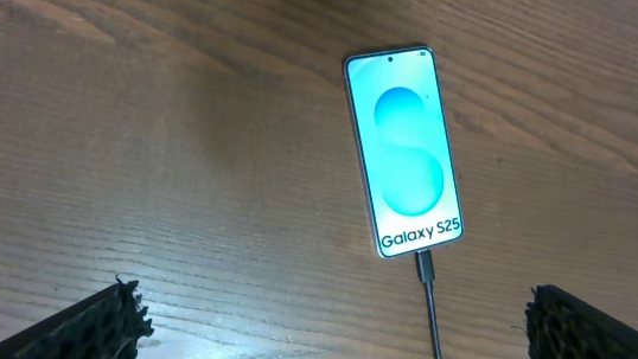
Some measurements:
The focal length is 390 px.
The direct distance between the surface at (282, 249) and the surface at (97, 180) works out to 124 mm.
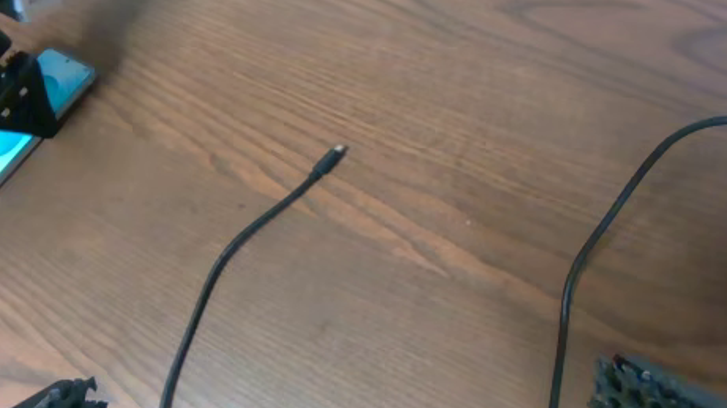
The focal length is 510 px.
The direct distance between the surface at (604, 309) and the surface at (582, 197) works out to 80 mm.
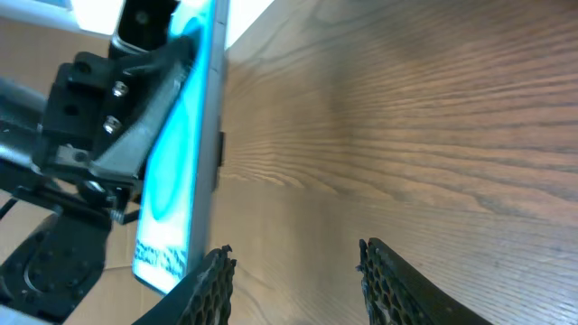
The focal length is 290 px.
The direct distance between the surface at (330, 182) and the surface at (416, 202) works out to 129 mm.
